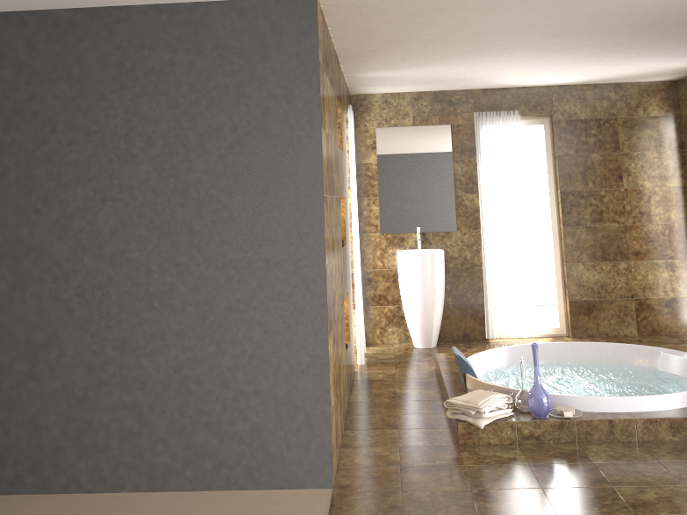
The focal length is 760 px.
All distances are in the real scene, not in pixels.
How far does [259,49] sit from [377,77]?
291cm

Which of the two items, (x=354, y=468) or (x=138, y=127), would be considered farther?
(x=354, y=468)

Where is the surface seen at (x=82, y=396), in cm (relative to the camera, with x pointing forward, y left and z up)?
(411, 133, -68)

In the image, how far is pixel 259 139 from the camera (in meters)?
3.97

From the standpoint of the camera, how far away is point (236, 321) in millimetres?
4045

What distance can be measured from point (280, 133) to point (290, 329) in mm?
998

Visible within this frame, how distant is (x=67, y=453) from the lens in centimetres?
414

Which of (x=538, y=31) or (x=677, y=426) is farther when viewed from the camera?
(x=538, y=31)

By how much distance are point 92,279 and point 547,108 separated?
5147mm

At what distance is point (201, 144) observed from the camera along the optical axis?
3.99 metres

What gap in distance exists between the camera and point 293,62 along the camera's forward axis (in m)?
3.93

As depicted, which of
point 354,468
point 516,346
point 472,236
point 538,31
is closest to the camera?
point 354,468

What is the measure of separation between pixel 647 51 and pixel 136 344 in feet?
14.6

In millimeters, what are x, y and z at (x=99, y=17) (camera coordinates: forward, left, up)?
(3971, 1337, 1286)

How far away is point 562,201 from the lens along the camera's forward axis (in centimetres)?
767

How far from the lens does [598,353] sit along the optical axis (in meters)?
6.32

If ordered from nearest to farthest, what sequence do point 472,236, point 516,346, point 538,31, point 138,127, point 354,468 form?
point 138,127, point 354,468, point 538,31, point 516,346, point 472,236

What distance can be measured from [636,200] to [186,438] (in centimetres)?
532

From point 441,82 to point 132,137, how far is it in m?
3.85

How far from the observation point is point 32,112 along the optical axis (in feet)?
13.2

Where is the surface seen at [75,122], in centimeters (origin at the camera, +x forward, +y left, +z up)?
(402, 144, 71)

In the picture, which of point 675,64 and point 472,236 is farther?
point 472,236

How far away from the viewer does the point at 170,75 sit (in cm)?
397
